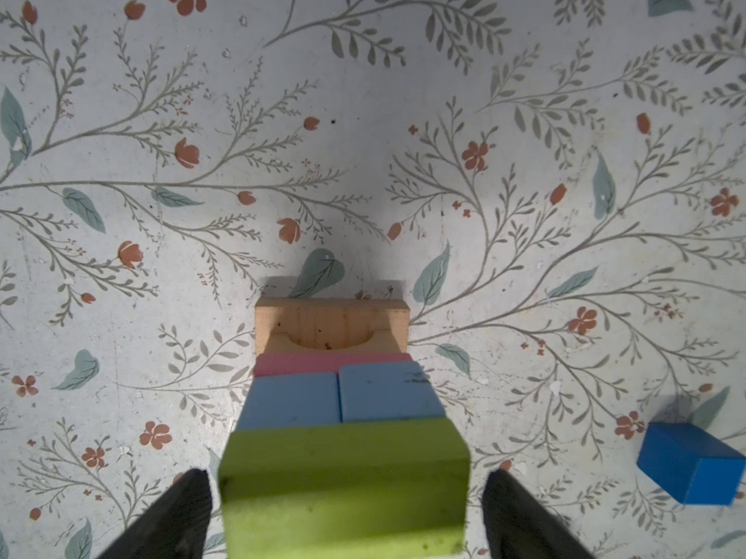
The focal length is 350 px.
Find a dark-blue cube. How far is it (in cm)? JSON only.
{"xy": [689, 465], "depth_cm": 18.8}
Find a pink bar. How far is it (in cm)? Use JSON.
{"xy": [332, 363], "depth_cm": 12.9}
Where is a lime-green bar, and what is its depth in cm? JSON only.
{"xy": [343, 497], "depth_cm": 8.3}
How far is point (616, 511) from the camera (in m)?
0.226
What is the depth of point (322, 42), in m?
0.153
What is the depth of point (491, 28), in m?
0.156
